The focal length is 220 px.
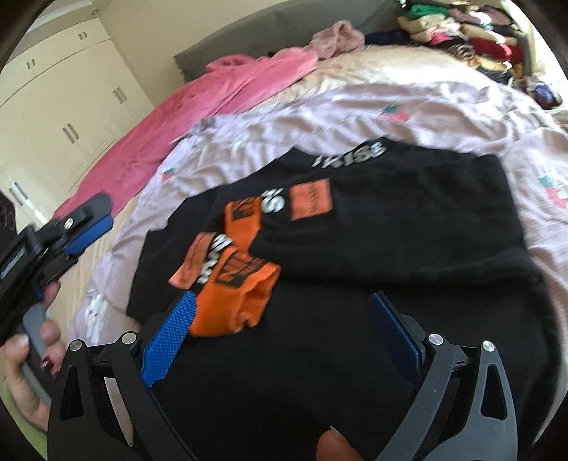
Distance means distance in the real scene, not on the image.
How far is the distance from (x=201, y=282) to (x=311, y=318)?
0.336 ft

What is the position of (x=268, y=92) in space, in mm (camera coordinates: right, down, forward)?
(-51, -540, 713)

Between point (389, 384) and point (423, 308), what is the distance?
5.9 centimetres

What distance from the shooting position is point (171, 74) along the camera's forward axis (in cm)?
170.8

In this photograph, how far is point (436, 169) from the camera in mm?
185

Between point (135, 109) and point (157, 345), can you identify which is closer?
point (157, 345)

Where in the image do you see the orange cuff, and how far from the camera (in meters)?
[234,301], 0.153 meters

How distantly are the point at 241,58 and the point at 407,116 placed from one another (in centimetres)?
130.5

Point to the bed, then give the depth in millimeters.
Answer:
(408, 103), 294 millimeters

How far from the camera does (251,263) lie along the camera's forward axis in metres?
0.18

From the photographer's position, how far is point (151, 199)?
0.47 meters

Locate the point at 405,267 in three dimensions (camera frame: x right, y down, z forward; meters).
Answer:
(0.096, 0.027, 0.149)

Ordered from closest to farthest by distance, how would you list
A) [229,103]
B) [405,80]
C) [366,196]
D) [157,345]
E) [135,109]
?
[157,345] → [366,196] → [405,80] → [229,103] → [135,109]

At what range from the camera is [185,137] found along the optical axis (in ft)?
2.07

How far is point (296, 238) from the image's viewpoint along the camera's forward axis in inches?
7.95

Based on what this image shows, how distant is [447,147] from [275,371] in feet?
1.04

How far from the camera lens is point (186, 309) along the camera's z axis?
101 mm

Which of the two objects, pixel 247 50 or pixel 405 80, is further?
pixel 247 50

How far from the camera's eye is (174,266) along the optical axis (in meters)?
0.23
